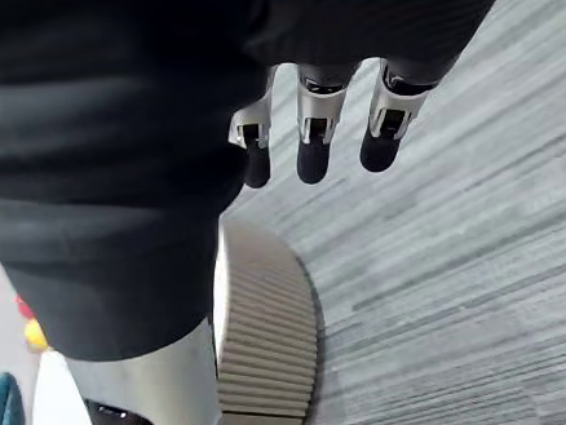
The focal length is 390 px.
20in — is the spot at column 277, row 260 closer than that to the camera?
no
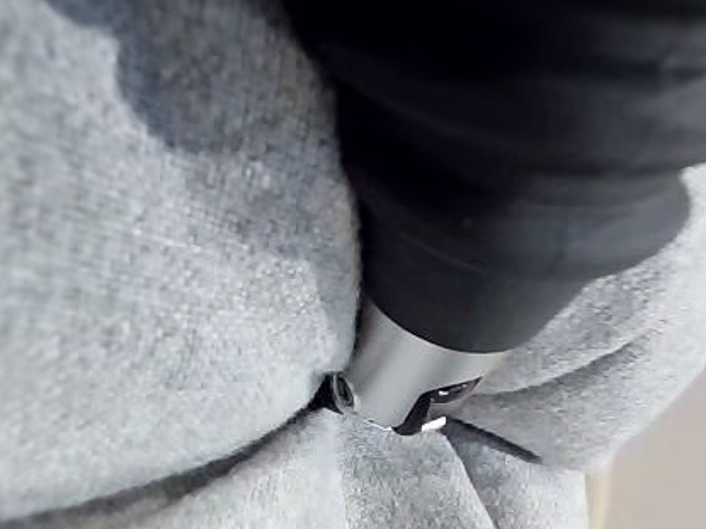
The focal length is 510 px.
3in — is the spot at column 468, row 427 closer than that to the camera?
no
